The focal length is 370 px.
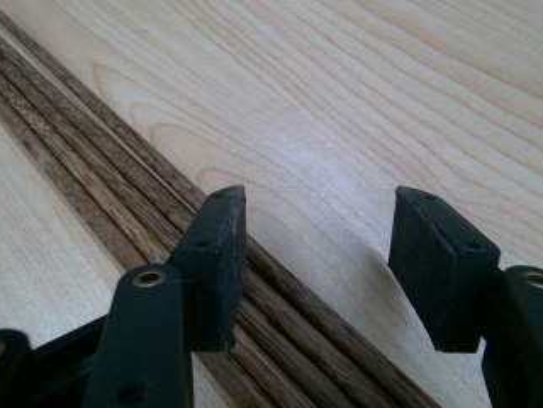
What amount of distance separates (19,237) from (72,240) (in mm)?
18

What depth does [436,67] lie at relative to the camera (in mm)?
151

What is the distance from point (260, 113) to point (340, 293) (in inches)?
2.97

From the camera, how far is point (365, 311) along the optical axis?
106mm

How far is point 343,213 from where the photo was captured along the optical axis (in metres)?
0.121

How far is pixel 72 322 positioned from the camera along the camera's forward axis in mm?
110

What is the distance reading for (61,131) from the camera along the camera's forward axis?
14.0 centimetres

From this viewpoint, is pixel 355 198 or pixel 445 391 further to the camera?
pixel 355 198

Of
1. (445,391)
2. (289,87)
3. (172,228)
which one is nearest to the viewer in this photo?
(445,391)

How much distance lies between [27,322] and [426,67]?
170 millimetres

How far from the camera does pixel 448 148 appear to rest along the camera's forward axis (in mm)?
131

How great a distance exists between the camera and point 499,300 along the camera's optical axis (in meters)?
0.064

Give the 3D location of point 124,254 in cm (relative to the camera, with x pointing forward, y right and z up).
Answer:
(11.5, -4.5, -1.5)

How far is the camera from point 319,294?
0.358 feet

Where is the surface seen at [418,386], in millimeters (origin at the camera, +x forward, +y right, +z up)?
(96, 39, -48)

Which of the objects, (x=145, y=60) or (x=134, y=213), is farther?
(x=145, y=60)

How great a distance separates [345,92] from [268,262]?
78mm

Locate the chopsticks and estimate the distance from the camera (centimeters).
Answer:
(75, 135), 13.9 centimeters
